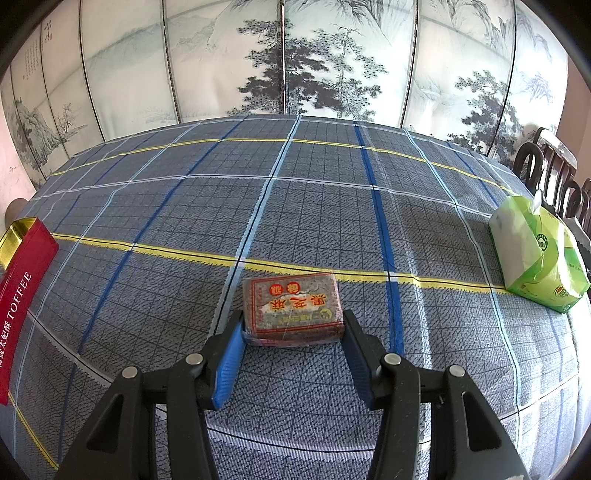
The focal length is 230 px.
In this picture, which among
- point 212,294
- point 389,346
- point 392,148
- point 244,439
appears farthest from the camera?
point 392,148

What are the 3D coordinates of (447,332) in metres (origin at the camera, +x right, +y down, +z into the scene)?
(0.101, 0.050, 0.115)

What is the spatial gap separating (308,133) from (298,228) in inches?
8.46

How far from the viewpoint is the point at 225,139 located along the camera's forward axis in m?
0.301

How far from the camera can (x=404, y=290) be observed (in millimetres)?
137

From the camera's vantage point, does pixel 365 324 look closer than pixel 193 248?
Yes

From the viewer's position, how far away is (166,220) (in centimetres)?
18.4

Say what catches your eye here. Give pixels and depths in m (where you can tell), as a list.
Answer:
- plaid cloth (303,207): 0.191 m
- red-labelled block (294,308): 0.108 m
- green pack (539,247)
- painted screen (296,59): 0.579 m

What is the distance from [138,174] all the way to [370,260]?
1.020 feet

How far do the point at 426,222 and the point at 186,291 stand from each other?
206mm

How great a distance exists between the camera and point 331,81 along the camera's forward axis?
2.120 ft

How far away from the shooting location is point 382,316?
0.126m

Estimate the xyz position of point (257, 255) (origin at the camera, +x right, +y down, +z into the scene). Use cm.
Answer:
(-2.3, 0.0, 15.8)

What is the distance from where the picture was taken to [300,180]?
8.64 inches

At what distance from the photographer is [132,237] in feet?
0.561

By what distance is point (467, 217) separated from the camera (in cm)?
19.1

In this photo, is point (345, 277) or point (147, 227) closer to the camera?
point (345, 277)

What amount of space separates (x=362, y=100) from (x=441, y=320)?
0.884 metres
